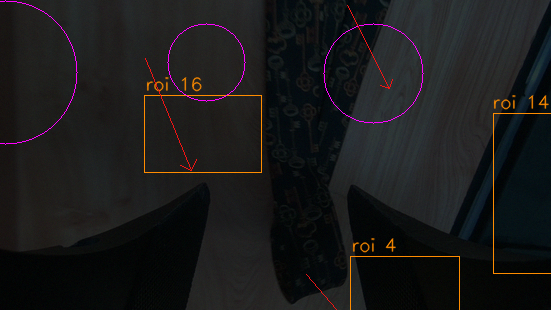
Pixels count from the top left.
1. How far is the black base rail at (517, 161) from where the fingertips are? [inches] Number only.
7.9
